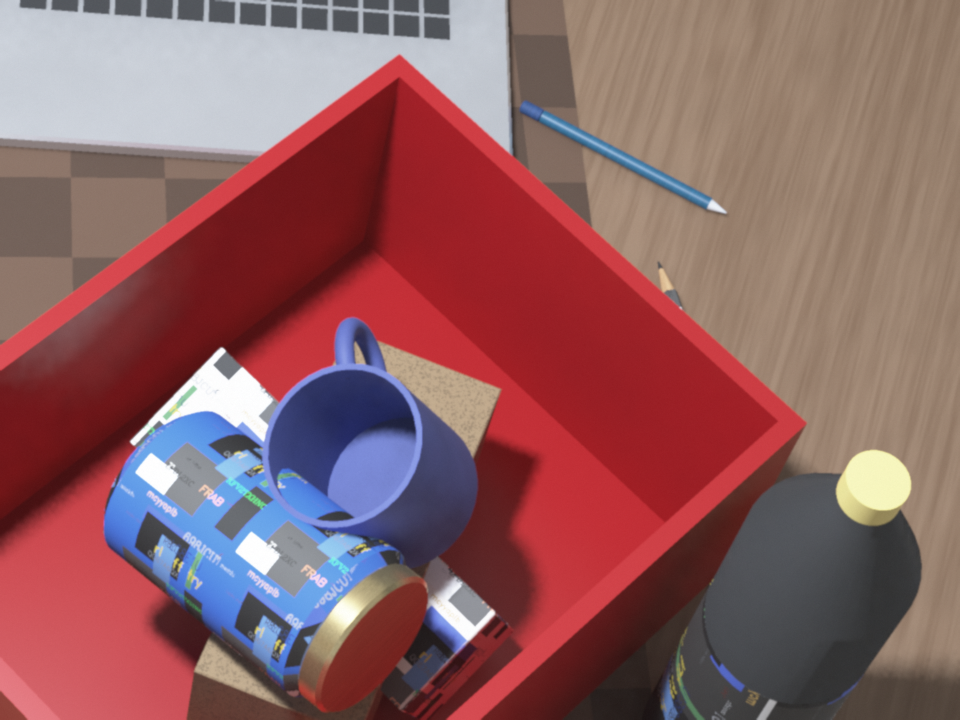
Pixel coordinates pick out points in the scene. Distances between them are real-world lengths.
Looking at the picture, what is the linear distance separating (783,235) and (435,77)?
0.234m

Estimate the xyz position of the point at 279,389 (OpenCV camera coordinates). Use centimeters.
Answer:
(-11.4, 1.7, 154.0)

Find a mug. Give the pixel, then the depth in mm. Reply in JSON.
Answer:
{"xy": [372, 453], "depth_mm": 1394}

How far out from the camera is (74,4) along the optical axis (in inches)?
64.48

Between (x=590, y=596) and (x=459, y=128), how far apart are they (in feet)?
0.913

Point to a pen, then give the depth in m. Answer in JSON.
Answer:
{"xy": [620, 157], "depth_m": 1.651}

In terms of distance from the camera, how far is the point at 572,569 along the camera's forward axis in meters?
1.512

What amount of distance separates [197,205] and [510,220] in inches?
6.90

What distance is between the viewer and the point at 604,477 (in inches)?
60.78

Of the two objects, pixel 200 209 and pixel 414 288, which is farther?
pixel 414 288

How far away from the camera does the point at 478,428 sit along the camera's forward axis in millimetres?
1437

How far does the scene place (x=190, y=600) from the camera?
4.339ft

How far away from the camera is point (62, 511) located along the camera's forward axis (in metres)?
1.481

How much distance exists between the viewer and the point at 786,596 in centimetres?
125.2

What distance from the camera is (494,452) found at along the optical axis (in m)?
1.541

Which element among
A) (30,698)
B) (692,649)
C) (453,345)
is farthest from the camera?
(453,345)

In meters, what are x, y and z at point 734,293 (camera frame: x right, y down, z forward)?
(0.153, -0.040, 1.625)

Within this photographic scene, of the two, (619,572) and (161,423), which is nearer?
(619,572)

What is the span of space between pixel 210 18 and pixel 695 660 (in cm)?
53.7
